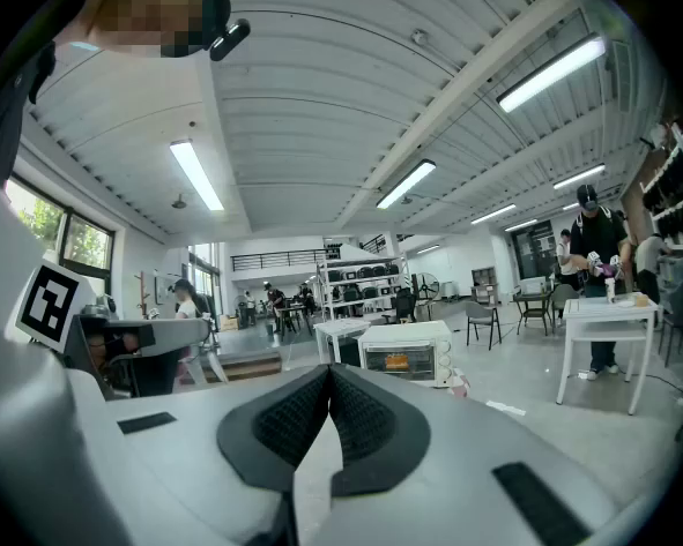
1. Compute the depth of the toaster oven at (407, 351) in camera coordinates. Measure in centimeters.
Approximately 73.9 cm.
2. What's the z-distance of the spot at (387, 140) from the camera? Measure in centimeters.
Approximately 177.6 cm.
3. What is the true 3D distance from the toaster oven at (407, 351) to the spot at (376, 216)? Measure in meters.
Approximately 3.684 m.
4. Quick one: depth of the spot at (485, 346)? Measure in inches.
Approximately 88.7 in.
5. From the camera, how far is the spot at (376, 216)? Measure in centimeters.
Approximately 396.5 cm.
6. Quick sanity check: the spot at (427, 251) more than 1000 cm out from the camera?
No.
